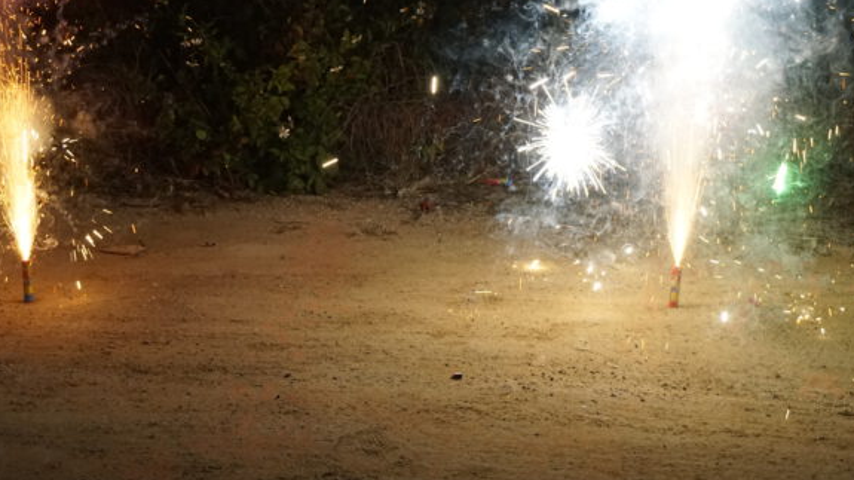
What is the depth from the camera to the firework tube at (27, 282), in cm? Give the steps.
Opposite edges: (26, 260), (28, 303)
Physical size parallel to the image plane ≈ 25.6 cm
Size in pixels = √((28 − 26)² + (303 − 260)²) = 43 px
Focal length ≈ 1110 px
Depth = focal length × physical size ÷ size in pixels = 1110 × 25.6 ÷ 43 = 660.8 cm
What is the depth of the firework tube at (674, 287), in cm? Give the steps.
Opposite edges: (676, 266), (673, 308)
Physical size parallel to the image plane ≈ 25.0 cm
Size in pixels = √((676 − 673)² + (308 − 266)²) = 42 px
Depth = focal length × physical size ÷ size in pixels = 1110 × 25.0 ÷ 42 = 660.7 cm
